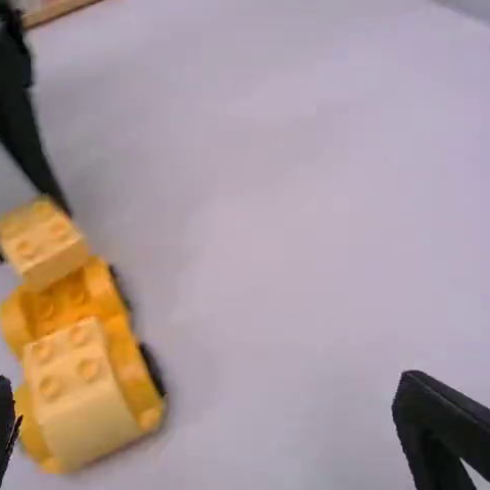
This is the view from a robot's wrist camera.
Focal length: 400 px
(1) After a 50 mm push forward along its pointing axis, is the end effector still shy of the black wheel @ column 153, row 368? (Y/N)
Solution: Y
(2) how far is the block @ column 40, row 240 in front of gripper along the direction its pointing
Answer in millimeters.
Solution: 94 mm
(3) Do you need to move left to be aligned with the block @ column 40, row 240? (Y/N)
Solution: Y
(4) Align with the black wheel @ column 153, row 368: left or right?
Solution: left
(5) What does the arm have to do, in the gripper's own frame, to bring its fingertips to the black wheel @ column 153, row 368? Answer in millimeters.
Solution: left by 24 mm, down by 56 mm, forward by 71 mm
